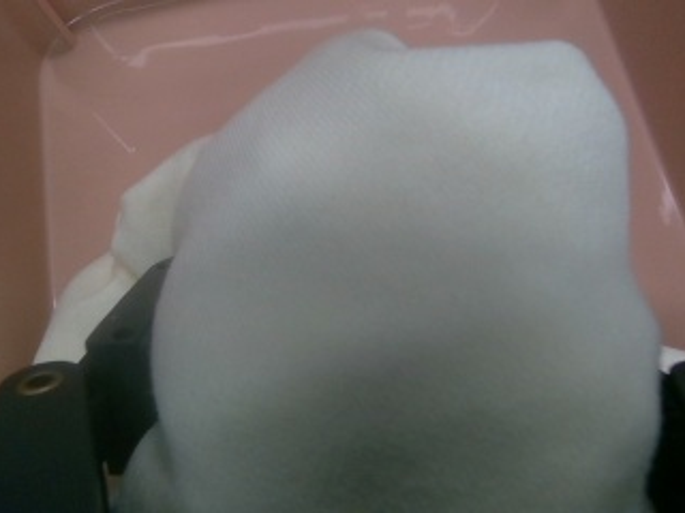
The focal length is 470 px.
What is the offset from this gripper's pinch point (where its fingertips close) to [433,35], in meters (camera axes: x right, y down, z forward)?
(0.029, -0.078, 0.036)

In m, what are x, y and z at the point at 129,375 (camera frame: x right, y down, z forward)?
(-0.034, 0.019, 0.072)

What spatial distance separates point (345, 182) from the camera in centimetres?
6.5

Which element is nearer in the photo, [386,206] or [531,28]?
[386,206]

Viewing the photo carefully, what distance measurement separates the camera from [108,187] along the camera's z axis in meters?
0.14

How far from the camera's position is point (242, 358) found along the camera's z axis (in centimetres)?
6.5

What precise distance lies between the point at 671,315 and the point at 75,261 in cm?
17.1

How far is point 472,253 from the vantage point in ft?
0.21

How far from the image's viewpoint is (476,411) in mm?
64

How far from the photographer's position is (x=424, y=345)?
0.212 ft

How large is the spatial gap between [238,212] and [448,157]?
0.03 m

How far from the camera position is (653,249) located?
0.476 feet

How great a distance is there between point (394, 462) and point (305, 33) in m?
0.13

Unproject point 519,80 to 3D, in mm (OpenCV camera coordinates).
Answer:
(25, -26, 69)

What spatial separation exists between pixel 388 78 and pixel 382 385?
0.144ft

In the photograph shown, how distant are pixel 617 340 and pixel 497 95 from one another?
3.8cm

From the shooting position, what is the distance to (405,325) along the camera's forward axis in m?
0.07

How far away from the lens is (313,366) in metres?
0.06

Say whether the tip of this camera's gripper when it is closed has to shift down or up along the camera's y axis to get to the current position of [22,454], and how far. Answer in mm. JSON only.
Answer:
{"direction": "down", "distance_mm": 18}

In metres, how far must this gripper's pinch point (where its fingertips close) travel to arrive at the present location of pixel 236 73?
0.08

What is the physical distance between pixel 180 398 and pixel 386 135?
4.8 centimetres

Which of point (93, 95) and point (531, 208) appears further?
point (93, 95)

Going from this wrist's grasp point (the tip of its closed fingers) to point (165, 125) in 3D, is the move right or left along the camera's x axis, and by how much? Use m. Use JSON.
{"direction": "left", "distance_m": 0.056}

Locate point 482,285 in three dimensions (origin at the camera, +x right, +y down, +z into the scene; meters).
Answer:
(0.019, 0.004, 0.065)

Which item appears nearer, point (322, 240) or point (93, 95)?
point (322, 240)
